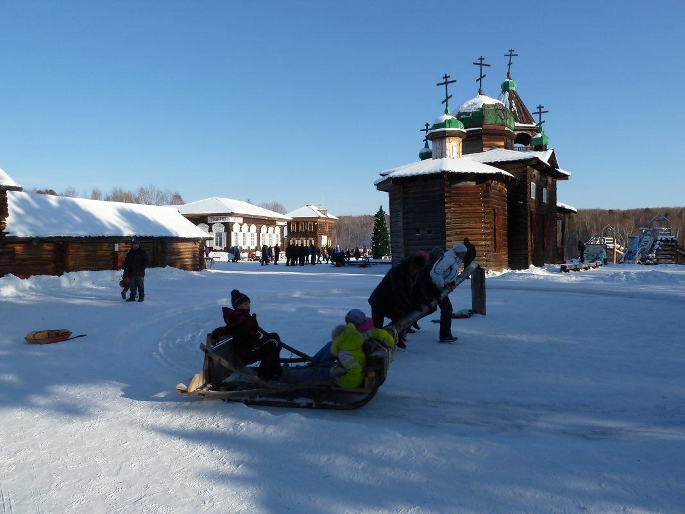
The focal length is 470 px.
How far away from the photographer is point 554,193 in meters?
30.4

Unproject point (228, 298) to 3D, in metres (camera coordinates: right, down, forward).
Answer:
(-3.43, 1.23, 14.24)

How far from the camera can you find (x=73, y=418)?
15.4 ft

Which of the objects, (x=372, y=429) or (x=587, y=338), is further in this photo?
(x=587, y=338)

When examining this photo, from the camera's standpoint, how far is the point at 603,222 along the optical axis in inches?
3093

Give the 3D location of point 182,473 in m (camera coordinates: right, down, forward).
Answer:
(-1.18, 1.59, 3.49)

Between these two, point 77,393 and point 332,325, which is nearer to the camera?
point 77,393

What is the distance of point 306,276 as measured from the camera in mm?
23250

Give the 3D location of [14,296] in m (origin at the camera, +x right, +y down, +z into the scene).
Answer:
(-10.10, 1.20, 14.62)

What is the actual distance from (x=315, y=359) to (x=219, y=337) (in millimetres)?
1106

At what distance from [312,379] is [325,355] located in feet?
1.24

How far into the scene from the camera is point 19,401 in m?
5.23

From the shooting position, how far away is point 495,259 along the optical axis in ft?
75.2

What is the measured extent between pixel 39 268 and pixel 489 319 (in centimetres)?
1621

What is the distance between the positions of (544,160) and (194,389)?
24.7 meters

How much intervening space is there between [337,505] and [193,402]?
254 cm

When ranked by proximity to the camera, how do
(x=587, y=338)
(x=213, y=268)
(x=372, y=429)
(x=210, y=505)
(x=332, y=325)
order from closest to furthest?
1. (x=210, y=505)
2. (x=372, y=429)
3. (x=587, y=338)
4. (x=332, y=325)
5. (x=213, y=268)

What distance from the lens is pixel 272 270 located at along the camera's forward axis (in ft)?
93.2

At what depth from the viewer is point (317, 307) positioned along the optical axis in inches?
492

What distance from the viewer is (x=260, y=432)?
4.22 meters

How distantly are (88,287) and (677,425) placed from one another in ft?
57.8

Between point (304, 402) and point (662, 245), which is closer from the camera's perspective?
point (304, 402)

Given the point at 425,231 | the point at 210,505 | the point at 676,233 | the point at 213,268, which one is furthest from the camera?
the point at 676,233
